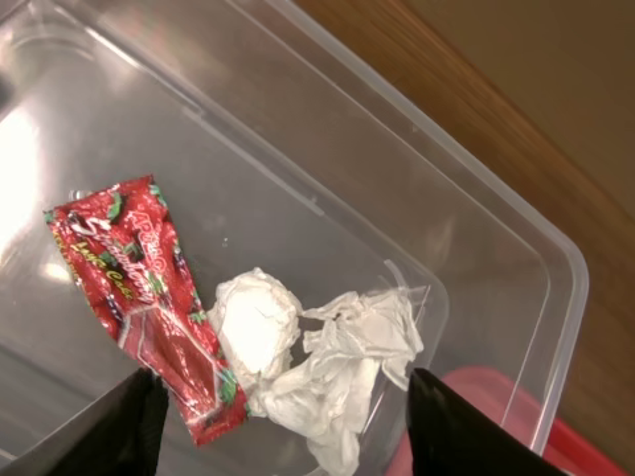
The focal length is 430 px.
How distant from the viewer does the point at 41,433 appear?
0.194 meters

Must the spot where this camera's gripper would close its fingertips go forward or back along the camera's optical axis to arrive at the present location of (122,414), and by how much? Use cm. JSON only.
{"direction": "back", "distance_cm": 2.4}

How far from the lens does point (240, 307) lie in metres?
0.209

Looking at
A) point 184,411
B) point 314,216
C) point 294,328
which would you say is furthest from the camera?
point 314,216

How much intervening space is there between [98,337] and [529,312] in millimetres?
212

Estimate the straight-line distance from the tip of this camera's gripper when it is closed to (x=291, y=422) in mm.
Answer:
119

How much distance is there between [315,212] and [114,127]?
125 mm

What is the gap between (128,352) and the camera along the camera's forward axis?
19.3 centimetres

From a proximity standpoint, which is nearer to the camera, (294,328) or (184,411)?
(184,411)

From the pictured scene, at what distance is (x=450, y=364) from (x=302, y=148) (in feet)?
0.502

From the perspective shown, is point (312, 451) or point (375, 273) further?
point (375, 273)

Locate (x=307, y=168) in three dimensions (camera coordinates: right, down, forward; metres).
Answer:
(-0.006, -0.043, 0.265)

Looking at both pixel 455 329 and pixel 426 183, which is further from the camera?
pixel 455 329

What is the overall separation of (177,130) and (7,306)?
0.127 metres

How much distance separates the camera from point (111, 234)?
20.2 cm

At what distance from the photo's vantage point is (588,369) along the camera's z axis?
1.148 ft

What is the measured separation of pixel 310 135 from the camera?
231mm

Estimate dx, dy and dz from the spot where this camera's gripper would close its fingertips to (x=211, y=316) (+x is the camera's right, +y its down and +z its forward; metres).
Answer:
(-0.045, 0.005, 0.116)

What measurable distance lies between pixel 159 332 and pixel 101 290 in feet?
0.111

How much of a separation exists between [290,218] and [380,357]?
9.6 cm

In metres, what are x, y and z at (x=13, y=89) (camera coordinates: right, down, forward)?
(-0.158, -0.077, 0.210)

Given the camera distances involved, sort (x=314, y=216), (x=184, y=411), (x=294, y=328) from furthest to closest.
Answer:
(x=314, y=216)
(x=294, y=328)
(x=184, y=411)

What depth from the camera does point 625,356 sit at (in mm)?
369

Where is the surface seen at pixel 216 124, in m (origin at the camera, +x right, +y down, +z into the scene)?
(-0.060, -0.067, 0.251)

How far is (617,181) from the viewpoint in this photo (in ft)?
1.236

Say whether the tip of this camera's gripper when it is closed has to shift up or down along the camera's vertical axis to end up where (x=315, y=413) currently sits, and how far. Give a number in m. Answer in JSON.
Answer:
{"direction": "down", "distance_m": 0.050}

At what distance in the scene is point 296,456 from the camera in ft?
0.774
